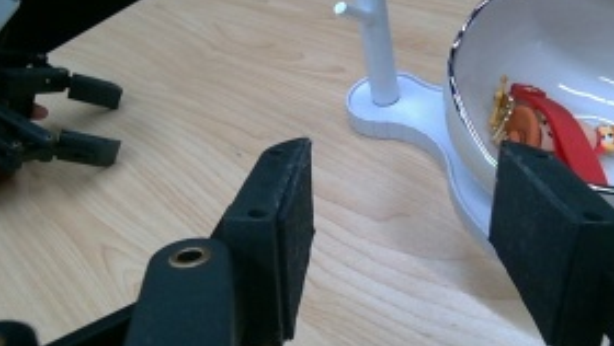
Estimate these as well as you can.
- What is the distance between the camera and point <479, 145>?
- 20.4 centimetres
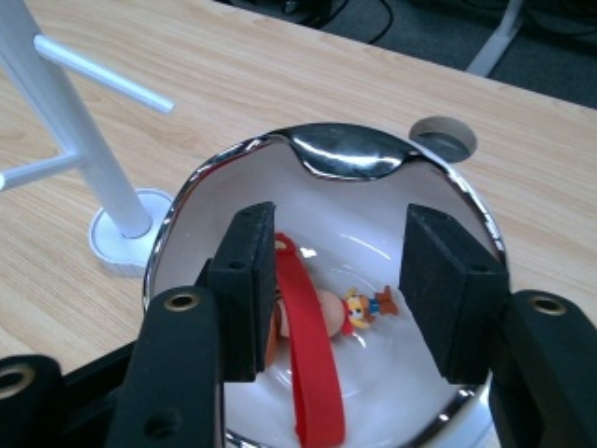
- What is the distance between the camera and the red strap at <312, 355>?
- 16.6 centimetres
